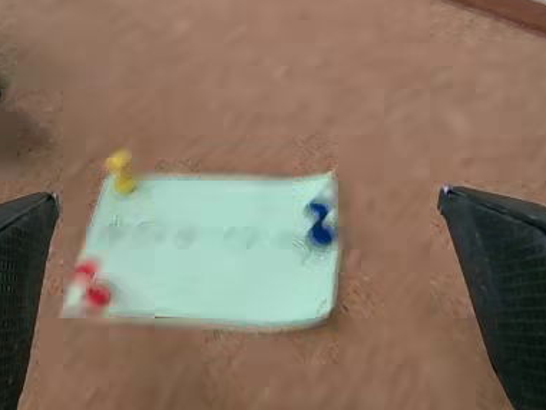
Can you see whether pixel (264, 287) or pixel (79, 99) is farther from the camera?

pixel (79, 99)

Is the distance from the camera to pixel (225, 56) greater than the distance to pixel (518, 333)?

yes

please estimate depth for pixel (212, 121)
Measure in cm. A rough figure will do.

20

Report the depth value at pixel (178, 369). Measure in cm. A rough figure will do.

15

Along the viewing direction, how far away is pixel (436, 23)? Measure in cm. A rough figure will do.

23

